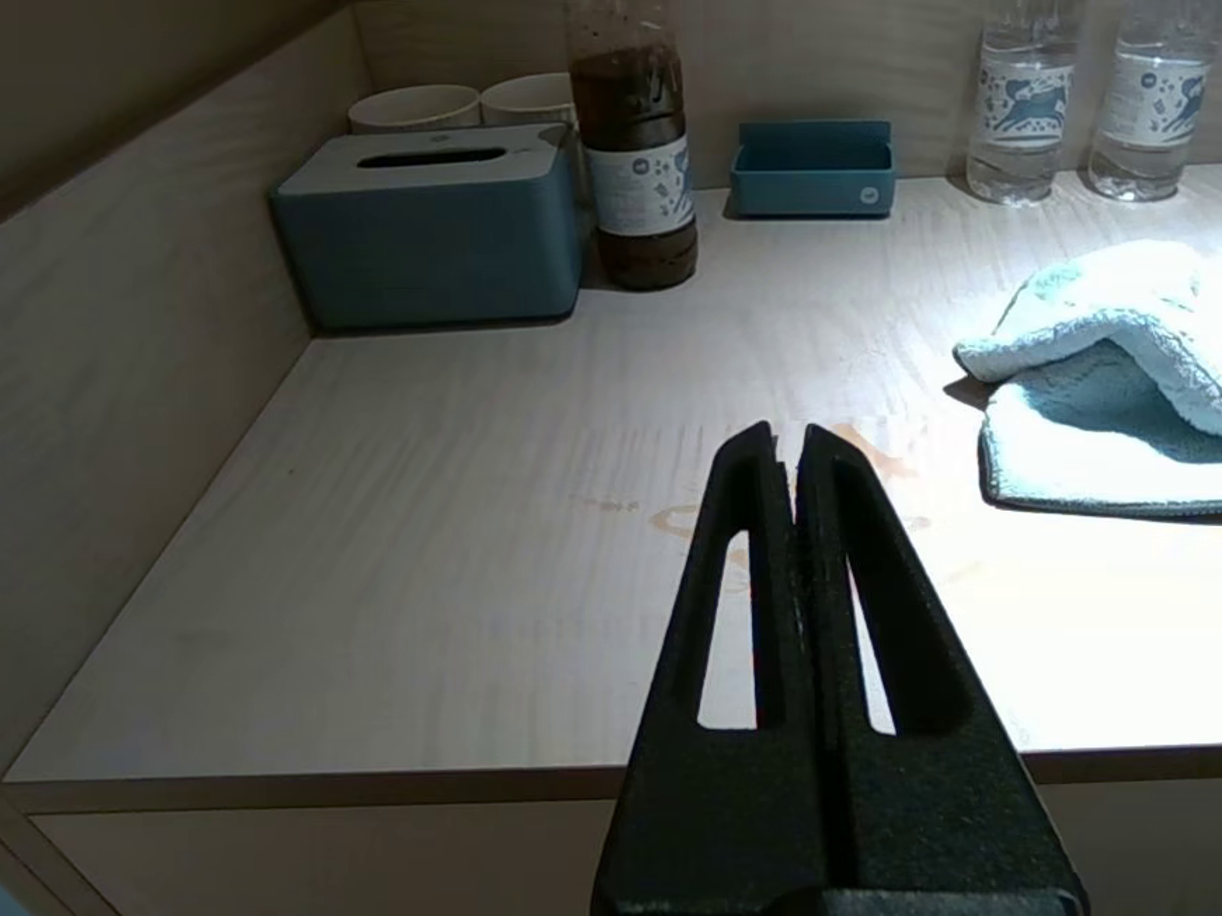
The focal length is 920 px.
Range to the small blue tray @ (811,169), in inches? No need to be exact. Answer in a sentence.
The camera is separated from the small blue tray @ (811,169) by 27 inches.
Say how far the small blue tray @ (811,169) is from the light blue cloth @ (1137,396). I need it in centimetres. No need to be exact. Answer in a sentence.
The real-world distance between the small blue tray @ (811,169) and the light blue cloth @ (1137,396) is approximately 34 centimetres.
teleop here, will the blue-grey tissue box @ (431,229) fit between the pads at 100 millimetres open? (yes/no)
no
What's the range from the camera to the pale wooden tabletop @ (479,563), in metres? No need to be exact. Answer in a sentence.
Relative to the camera, the pale wooden tabletop @ (479,563) sits at a depth of 0.40 metres.
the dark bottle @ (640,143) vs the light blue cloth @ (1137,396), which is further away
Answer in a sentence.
Of the dark bottle @ (640,143) and the light blue cloth @ (1137,396), the one sitting further away is the dark bottle.
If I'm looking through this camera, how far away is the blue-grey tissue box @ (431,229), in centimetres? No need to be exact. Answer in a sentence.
The blue-grey tissue box @ (431,229) is at a depth of 52 centimetres.
